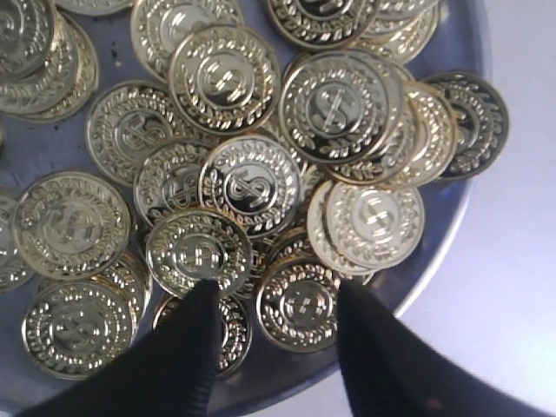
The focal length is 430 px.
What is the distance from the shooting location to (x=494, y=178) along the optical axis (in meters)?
0.16

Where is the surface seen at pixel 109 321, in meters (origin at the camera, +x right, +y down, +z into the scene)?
(-0.055, 0.042, 0.140)

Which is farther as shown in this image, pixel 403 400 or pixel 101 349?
pixel 101 349

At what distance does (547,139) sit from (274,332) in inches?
4.77

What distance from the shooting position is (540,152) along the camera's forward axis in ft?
0.52

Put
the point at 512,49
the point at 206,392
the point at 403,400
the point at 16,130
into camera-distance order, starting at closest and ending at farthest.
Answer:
the point at 403,400 → the point at 206,392 → the point at 16,130 → the point at 512,49

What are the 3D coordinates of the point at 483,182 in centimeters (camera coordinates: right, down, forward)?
(7.6, -0.4, 15.9)

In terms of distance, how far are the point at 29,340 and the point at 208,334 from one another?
0.243 feet

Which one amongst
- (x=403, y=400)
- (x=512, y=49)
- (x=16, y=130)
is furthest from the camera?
(x=512, y=49)

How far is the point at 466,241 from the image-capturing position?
0.16 metres

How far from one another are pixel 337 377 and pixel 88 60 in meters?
0.14

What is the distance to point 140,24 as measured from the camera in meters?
0.13

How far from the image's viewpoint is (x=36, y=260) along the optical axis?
0.13 metres

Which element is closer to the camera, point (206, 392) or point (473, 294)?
point (206, 392)

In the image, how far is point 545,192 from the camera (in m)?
0.16

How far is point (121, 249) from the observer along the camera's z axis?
0.14 m

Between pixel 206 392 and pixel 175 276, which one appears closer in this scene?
pixel 206 392

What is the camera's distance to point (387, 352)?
0.08 metres

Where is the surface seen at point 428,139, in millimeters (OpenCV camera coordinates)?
(47, -16, 133)

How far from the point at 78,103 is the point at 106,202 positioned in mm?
31

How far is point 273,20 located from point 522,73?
0.301 ft

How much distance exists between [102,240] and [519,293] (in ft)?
0.51

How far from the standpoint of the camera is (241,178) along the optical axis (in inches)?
5.31
